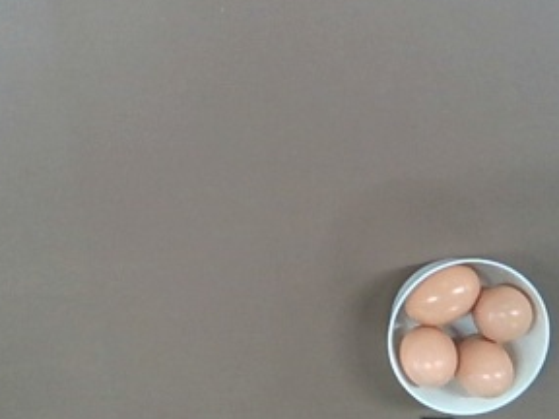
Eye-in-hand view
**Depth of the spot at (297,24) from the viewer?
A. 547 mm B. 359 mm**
A. 547 mm

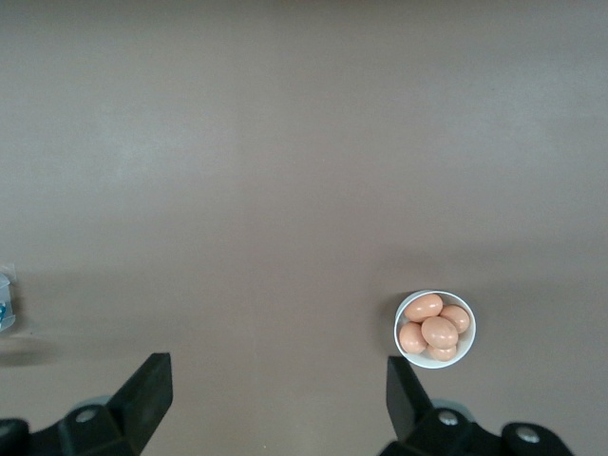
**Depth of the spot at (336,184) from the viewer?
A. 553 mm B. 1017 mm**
A. 553 mm

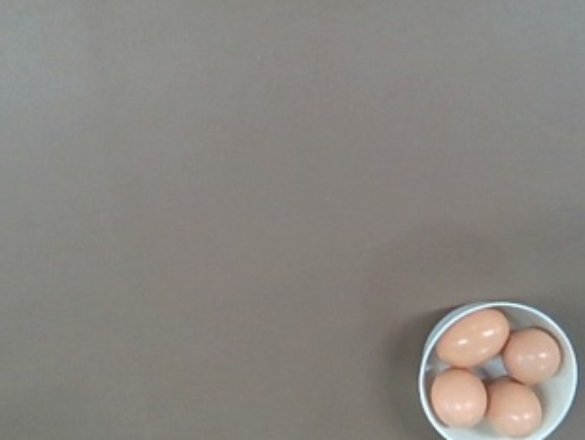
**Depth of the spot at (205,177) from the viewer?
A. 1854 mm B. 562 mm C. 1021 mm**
B. 562 mm

